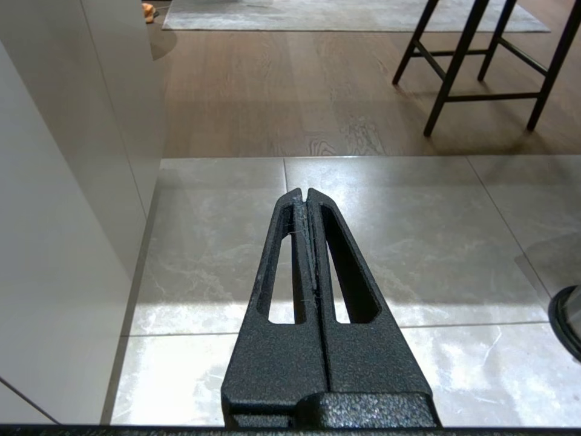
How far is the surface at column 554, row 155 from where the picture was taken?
1.411 m.
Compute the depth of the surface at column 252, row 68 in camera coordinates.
The camera is 1.745 m from the surface at column 252, row 68.
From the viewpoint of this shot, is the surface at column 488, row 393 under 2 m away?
yes
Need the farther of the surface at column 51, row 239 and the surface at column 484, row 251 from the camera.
My answer is the surface at column 484, row 251.
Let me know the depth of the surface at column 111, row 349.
Its depth is about 0.684 m.
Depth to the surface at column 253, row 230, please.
It's 1.070 m away.
